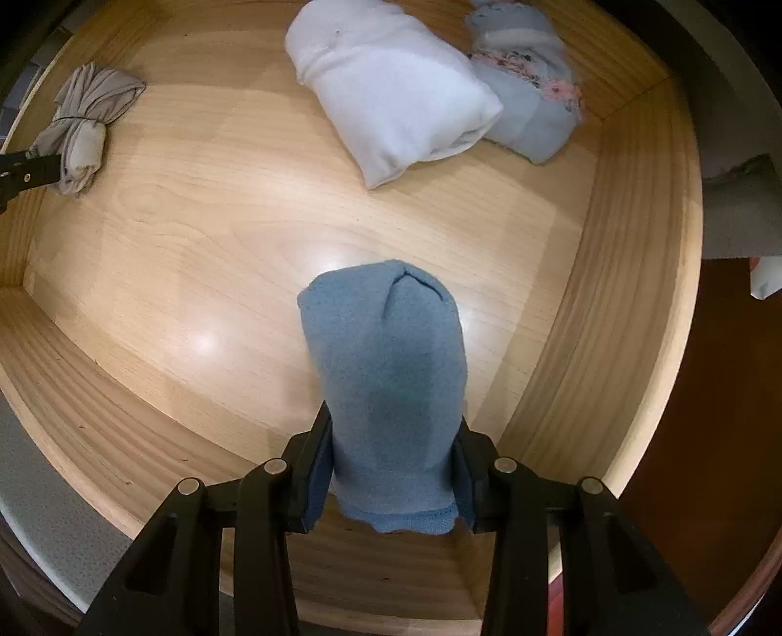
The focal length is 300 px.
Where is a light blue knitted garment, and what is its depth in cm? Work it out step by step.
Pixel: (381, 325)
Edge pixels: (331, 413), (464, 387)
Size in pixels = sqrt((464 - 331)**2 + (413 - 387)**2) = 136 px
True size ~ 3.9 cm
Distance = focal length * true size / size in pixels = 300 * 3.9 / 136 = 8.6 cm
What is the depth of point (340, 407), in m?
0.083
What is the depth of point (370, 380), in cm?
7.9
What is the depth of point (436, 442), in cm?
8.3
